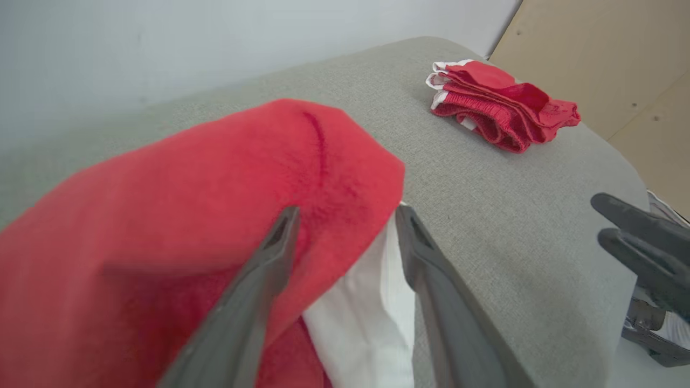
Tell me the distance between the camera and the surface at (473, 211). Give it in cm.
23
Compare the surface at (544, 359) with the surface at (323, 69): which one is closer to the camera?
surface at (544, 359)
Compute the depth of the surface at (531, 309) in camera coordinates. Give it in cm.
19
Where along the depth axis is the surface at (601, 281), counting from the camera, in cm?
22
